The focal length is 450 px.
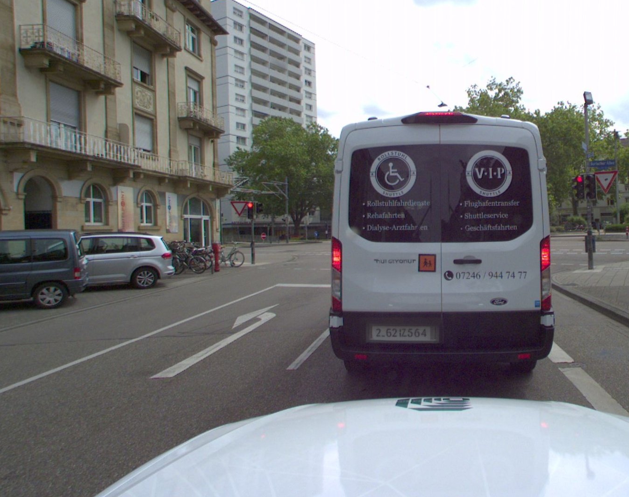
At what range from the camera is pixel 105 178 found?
914 inches

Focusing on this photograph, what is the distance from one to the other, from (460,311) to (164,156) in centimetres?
2639

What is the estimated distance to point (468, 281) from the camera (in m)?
3.71

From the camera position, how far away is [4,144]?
18296mm

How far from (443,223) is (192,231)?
1237 inches

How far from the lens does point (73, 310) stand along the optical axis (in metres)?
12.0

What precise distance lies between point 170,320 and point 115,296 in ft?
16.6

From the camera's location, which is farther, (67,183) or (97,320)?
(67,183)

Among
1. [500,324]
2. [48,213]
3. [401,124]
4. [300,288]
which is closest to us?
[500,324]

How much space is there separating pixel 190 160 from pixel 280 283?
18631mm

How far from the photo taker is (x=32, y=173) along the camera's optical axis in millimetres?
19659

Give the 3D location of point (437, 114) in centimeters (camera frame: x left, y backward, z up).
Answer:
(-108, -377, 115)

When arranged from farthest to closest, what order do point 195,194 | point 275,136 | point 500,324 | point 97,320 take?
point 275,136 → point 195,194 → point 97,320 → point 500,324

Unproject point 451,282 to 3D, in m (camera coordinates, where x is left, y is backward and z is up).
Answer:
(-1.19, -3.73, -0.29)

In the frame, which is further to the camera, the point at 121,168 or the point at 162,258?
the point at 121,168

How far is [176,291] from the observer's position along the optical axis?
48.4ft

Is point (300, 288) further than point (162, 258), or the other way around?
point (162, 258)

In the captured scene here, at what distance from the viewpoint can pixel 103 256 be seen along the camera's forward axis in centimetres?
1474

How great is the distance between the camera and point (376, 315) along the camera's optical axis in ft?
12.7

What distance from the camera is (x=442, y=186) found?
376 centimetres

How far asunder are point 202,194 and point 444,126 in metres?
28.8

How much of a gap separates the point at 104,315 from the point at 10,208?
33.3 feet

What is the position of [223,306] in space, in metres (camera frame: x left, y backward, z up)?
(1.77, -10.64, -1.22)
